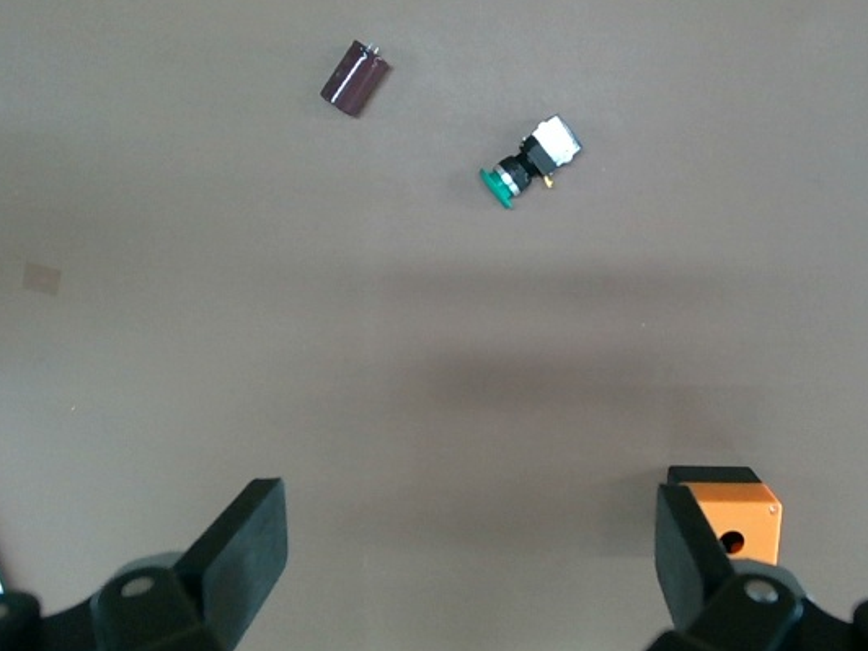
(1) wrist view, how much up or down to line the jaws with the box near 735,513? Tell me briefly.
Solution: Approximately 175mm down.
